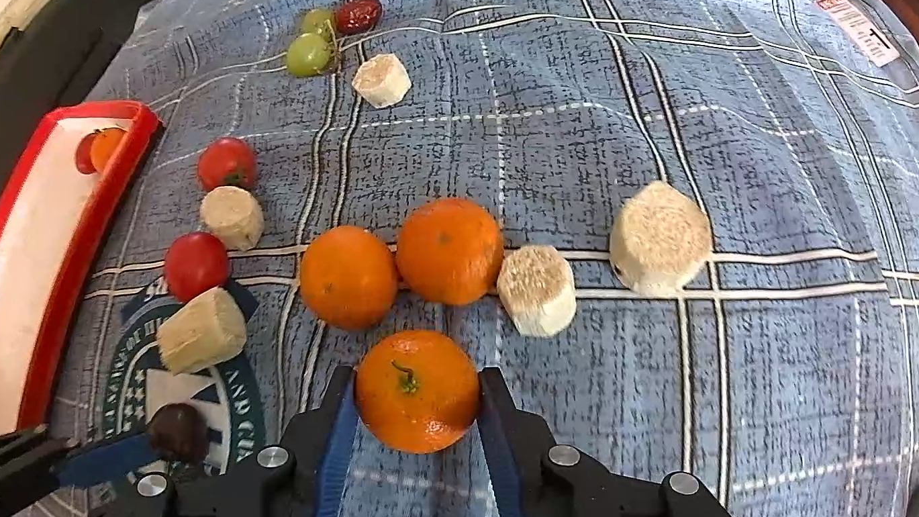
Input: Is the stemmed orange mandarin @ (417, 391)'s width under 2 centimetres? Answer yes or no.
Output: No.
